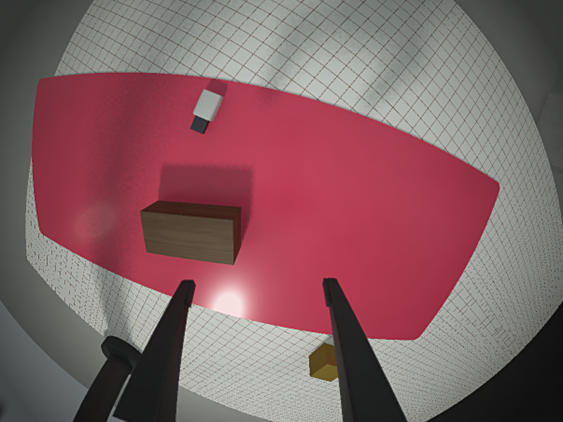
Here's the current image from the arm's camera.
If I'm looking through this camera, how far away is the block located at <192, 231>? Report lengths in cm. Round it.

17 centimeters

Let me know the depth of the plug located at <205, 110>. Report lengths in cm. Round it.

16 centimeters

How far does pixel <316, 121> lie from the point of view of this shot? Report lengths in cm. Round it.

17 centimeters

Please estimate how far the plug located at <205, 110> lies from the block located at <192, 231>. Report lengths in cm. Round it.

9 centimeters

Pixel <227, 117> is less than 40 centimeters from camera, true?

yes

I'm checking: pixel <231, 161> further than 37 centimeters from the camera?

no

